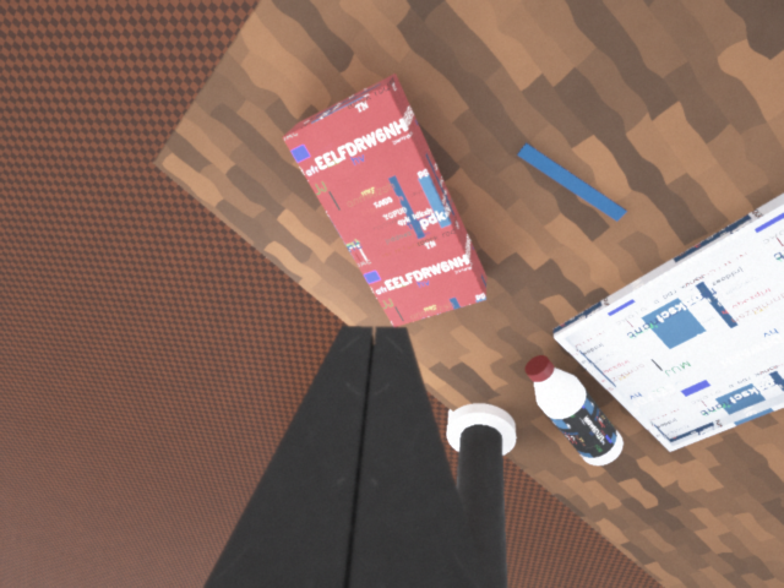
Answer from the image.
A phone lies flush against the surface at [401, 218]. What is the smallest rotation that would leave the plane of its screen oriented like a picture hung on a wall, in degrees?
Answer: 90°.
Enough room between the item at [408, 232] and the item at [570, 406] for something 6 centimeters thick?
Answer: Yes.
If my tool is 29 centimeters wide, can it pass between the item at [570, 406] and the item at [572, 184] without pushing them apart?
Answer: No.
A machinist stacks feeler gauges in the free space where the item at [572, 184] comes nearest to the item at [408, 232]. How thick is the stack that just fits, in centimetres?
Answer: 7 centimeters.
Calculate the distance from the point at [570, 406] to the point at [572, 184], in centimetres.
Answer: 25 centimeters.
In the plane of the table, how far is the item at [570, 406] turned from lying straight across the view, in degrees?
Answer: 51°.
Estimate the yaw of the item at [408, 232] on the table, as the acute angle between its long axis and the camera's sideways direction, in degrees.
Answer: 63°.
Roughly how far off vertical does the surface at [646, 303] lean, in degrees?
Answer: 90°.
